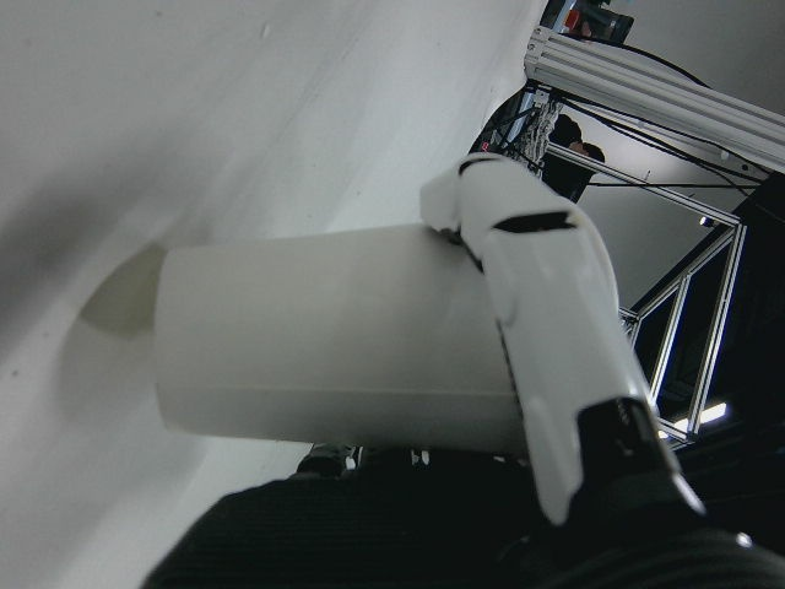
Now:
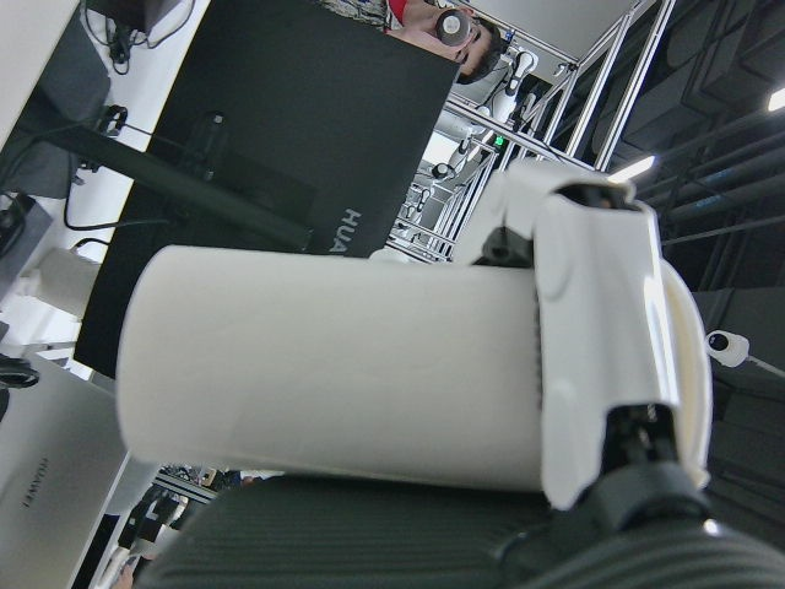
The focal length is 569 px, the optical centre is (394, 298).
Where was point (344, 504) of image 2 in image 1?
on the gripper
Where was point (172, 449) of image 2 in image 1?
moved
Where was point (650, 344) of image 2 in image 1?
moved
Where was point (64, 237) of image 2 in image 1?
hidden
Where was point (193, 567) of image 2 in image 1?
on the gripper
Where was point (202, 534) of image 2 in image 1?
on the gripper
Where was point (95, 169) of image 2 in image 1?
hidden
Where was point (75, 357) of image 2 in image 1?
out of view
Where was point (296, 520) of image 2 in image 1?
on the gripper
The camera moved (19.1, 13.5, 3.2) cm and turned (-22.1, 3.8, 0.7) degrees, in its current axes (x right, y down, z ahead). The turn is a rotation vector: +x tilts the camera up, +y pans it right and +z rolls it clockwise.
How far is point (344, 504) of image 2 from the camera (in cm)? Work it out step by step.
Same point in image 1: it moves with the camera, so can't triangulate
Depth by eye ≈ 9.9 cm
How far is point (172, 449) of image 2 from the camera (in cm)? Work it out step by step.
Same point in image 1: it moved, so can't triangulate
Depth by eye ≈ 11.3 cm
